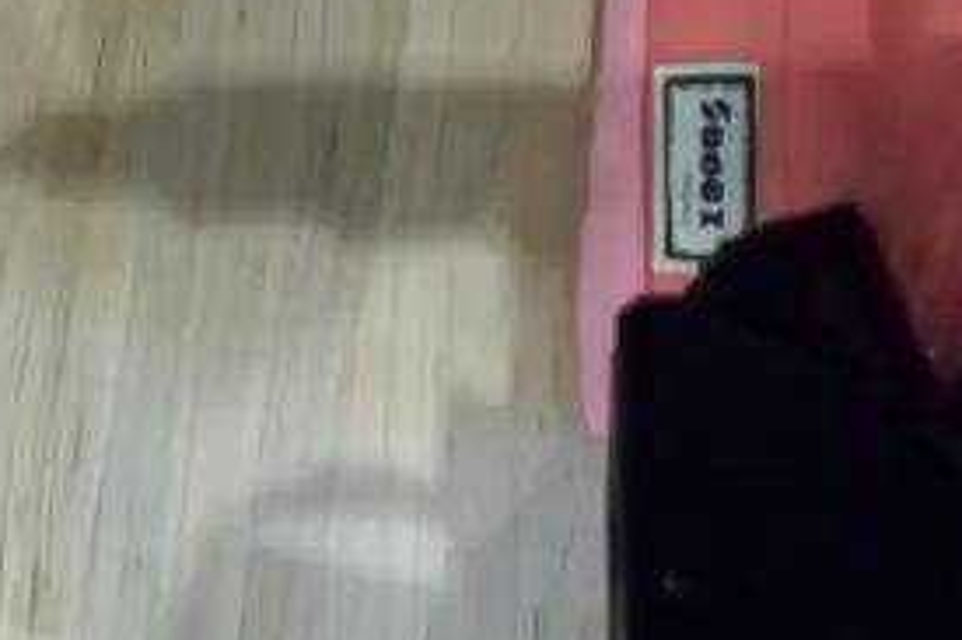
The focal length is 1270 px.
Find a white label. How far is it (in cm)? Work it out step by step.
Pixel: (701, 166)
Endpoints: (655, 169), (753, 169)
Size in pixels = 753 − 655 = 98 px
Real size ≈ 1.7 cm
Depth = focal length × real size ÷ size in pixels = 1270 × 1.7 ÷ 98 = 22.0 cm
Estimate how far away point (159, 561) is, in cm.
25.1
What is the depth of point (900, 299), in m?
0.172
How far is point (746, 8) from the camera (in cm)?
21.9
